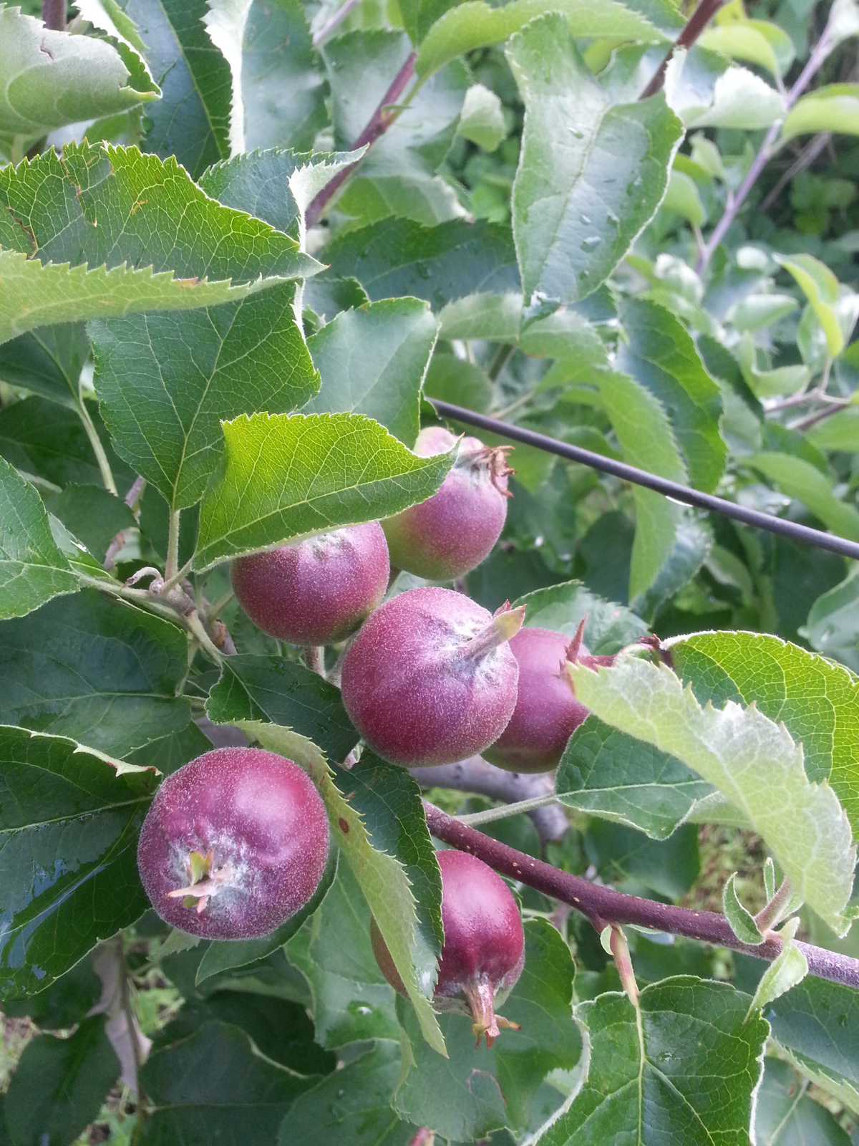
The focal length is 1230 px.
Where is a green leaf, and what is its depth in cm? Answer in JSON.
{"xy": [355, 822], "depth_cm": 19.6}
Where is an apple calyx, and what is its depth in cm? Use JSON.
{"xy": [486, 1012], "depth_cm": 21.0}
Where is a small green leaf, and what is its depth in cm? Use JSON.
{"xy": [580, 165], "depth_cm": 26.6}
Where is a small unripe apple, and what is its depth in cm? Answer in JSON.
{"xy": [234, 845], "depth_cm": 18.8}
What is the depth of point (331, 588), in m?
0.214
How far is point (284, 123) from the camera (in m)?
0.280
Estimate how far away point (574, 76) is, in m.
0.273
